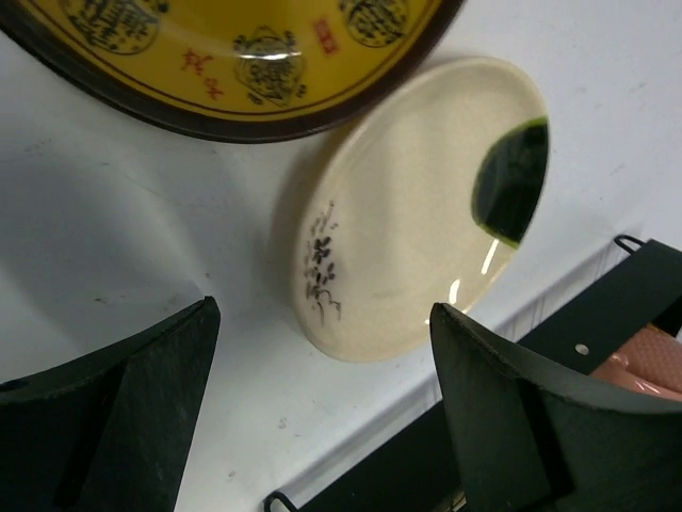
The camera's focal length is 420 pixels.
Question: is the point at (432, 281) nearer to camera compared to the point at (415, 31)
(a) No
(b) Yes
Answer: a

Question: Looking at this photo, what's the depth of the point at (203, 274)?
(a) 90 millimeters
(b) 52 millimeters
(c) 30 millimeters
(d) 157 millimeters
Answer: d

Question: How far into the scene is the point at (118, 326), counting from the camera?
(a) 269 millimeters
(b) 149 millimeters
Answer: b

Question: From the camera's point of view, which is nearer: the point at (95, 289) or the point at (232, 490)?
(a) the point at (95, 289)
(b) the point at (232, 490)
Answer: a

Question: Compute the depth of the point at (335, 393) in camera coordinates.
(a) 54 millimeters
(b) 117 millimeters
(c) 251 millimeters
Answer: c

